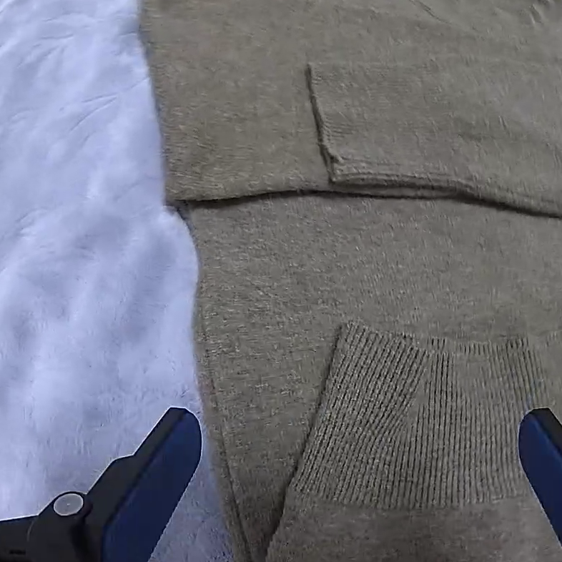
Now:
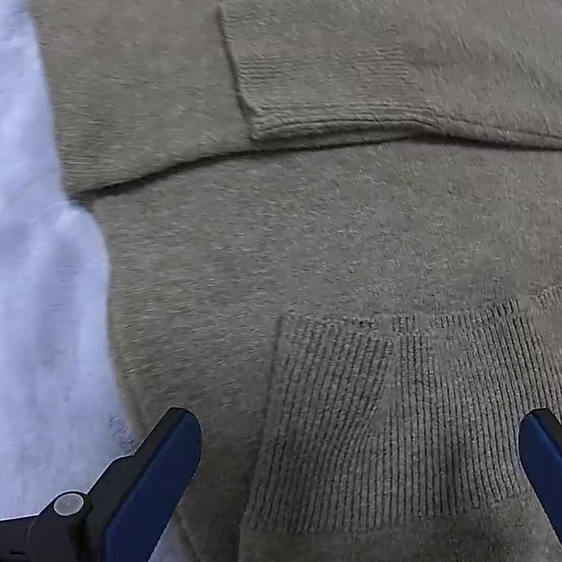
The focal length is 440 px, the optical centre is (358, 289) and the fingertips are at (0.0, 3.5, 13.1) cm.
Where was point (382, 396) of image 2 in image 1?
[415, 397]
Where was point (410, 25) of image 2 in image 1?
[461, 102]
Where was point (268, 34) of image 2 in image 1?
[348, 96]
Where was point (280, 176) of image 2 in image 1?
[348, 215]
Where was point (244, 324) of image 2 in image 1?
[309, 328]
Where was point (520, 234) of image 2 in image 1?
[534, 285]
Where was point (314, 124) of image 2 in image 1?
[381, 176]
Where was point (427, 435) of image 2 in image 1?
[446, 437]
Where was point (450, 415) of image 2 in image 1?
[465, 422]
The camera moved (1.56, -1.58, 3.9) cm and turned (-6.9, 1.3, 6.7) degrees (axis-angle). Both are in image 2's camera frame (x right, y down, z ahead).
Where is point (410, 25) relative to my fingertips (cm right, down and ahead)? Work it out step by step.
Same point in image 1: (461, 102)
Lens distortion: too large to triangulate
Depth by eye ~ 18.4 cm
Right of the camera ~ 2.5 cm
Down from the camera ~ -12.8 cm
Offset = (right, down, depth) - fingertips = (2.5, -12.8, 18.4) - (0.0, 3.5, 13.1) = (2.5, -16.3, 5.3) cm
If I closed now, would that point be between the fingertips? no
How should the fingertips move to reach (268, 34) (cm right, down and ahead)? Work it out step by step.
Same point in image 1: (348, 96)
Lens distortion: too large to triangulate
Depth by eye ~ 16.5 cm
Right of the camera ~ -3.9 cm
Down from the camera ~ -11.1 cm
Offset = (right, down, depth) - fingertips = (-3.9, -11.1, 16.5) - (0.0, 3.5, 13.1) = (-3.9, -14.6, 3.4) cm
If I closed now, would that point be between the fingertips? no
